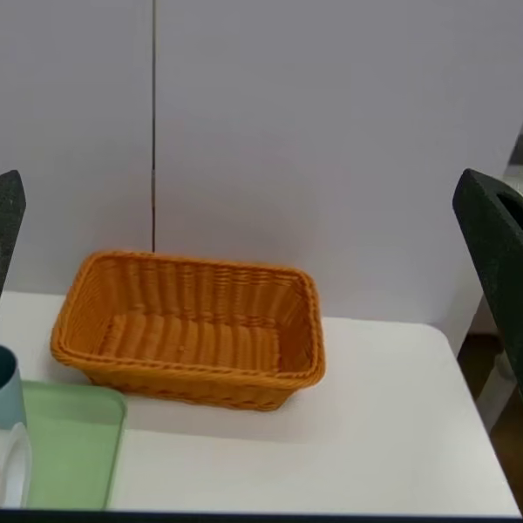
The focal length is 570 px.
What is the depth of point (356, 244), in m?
0.71
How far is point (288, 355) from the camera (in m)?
0.68
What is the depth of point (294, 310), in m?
0.71
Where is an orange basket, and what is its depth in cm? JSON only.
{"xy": [190, 327], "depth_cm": 73.8}
